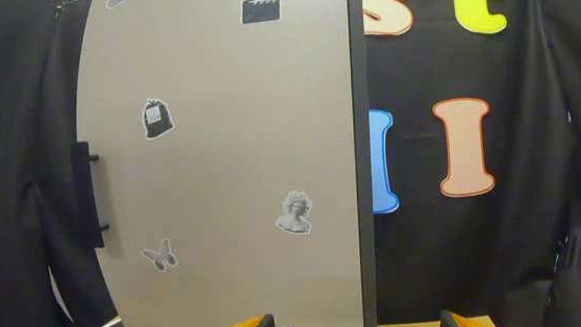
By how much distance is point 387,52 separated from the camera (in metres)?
0.886

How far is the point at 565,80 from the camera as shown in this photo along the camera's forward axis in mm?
615

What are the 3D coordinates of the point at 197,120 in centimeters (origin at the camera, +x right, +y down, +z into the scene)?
(-11.1, -5.8, 38.2)

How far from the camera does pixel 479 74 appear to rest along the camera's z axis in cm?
84.2

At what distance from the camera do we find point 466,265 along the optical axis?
894 millimetres

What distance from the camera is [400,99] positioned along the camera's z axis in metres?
0.889

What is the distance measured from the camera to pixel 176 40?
379mm

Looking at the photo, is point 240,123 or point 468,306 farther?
point 468,306

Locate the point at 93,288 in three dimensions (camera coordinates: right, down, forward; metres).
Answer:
(-0.884, 0.577, 1.166)

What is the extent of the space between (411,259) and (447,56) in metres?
0.701

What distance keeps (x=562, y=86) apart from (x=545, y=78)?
111mm

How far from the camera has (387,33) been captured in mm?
877

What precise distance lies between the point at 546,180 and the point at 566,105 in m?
0.255

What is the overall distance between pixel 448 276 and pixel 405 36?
847 millimetres

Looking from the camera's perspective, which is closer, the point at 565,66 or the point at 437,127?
the point at 565,66

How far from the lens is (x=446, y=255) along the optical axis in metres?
0.897

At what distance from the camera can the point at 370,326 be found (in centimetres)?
37.8

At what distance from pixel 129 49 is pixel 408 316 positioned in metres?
1.066

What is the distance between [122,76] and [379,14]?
77.5 centimetres

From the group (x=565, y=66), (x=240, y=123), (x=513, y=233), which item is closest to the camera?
(x=240, y=123)

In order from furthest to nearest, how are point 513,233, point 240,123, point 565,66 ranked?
point 513,233, point 565,66, point 240,123

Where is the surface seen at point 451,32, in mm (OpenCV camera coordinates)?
(460, -457, 846)

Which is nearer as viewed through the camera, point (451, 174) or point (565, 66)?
point (565, 66)
